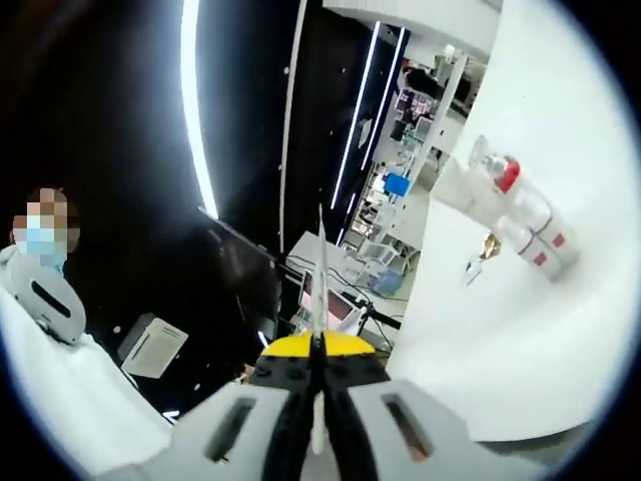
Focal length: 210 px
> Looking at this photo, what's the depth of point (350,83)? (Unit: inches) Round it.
133 inches.
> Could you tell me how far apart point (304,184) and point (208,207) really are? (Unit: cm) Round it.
258 centimetres.
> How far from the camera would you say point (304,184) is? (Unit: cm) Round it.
426 centimetres.
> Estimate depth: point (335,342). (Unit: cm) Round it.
9 centimetres.
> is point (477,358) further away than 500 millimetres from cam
Nope.
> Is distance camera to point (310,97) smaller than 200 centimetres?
Nope.
